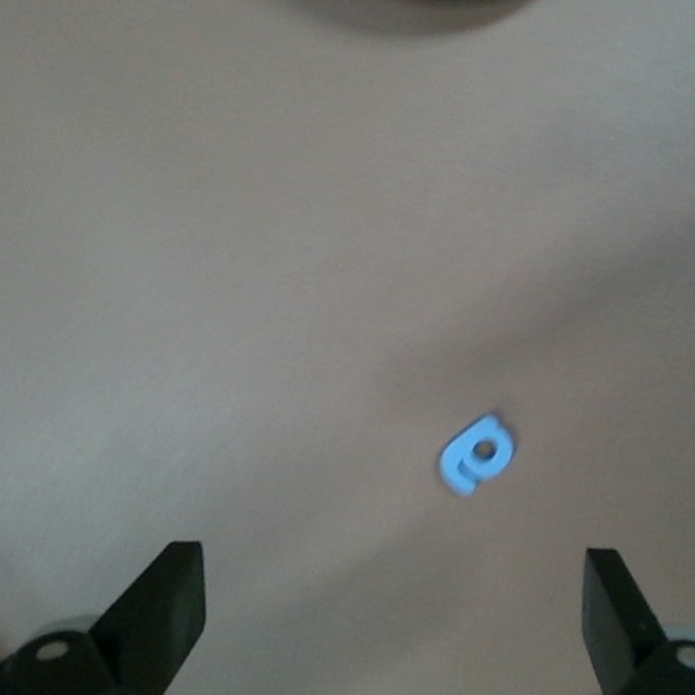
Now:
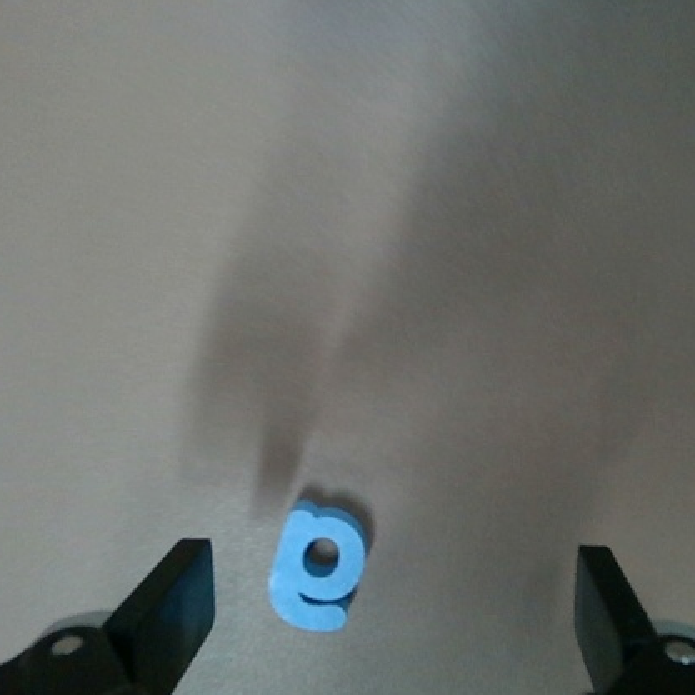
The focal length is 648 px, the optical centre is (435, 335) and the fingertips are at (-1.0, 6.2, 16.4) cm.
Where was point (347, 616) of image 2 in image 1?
[483, 491]
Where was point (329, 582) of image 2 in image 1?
[480, 468]
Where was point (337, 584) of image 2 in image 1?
[485, 470]
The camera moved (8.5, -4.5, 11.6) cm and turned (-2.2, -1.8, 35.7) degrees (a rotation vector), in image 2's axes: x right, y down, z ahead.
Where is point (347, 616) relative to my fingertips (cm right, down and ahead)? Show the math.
Same point in image 1: (483, 491)
Lens distortion: small
With the camera's turn undone = (483, 491) rotated by (2.2, 1.8, -35.7) degrees = (576, 404)
Disparity in x = 576 − 347 = 229 px
Pixels from centre = 576 − 435 = 141 px
Depth = (focal length × move right − pixels from centre × move ahead) / disparity = (648 × 8.5 − 141 × 11.6) / 229 = (5508 − 1635.6) / 229 = 3872.4 / 229 = 16.9 cm
Right of the camera = (x − centre x) × depth / focal length = (347 − 435) × 16.9 / 648 = -2.3 cm
Down from the camera = (y − centre y) × depth / focal length = (616 − 335) × 16.9 / 648 = 7.3 cm
From the fingertips = (right, down, depth) − fingertips = (-2.3, 7.3, 16.9) − (-1.0, 6.2, 16.4) = (-1.3, 1.1, 0.5) cm
Would closing now pinch that exact spot? maybe
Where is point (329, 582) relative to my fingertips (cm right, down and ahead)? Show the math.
Same point in image 1: (480, 468)
Lens distortion: small
With the camera's turn undone = (480, 468) rotated by (2.2, 1.8, -35.7) degrees = (561, 387)
Disparity in x = 561 − 329 = 232 px
Pixels from centre = 561 − 435 = 126 px
Depth = (focal length × move right − pixels from centre × move ahead) / disparity = (648 × 8.5 − 126 × 11.6) / 232 = (5508 − 1461.6) / 232 = 4046.4 / 232 = 17.4 cm
Right of the camera = (x − centre x) × depth / focal length = (329 − 435) × 17.4 / 648 = -2.8 cm
Down from the camera = (y − centre y) × depth / focal length = (582 − 335) × 17.4 / 648 = 6.6 cm
From the fingertips = (right, down, depth) − fingertips = (-2.8, 6.6, 17.4) − (-1.0, 6.2, 16.4) = (-1.8, 0.4, 1.0) cm
Would closing now pinch that exact spot? maybe
